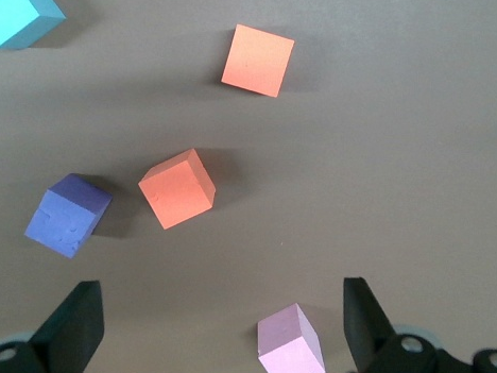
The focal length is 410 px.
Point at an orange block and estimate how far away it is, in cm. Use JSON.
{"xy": [259, 53], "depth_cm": 40.6}
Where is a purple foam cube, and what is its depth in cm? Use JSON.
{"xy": [289, 351], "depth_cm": 47.7}
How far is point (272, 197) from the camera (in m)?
0.503
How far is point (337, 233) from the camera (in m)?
0.514
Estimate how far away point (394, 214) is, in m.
0.508
